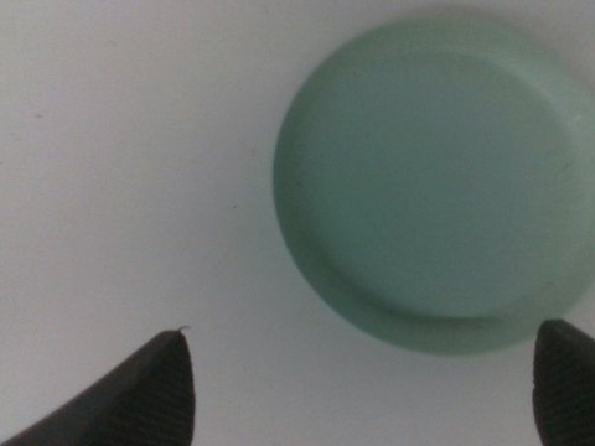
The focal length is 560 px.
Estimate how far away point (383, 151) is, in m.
0.327
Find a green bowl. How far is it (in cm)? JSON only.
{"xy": [445, 174], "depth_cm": 32.7}
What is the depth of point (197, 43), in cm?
33.3
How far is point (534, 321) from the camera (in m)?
0.316
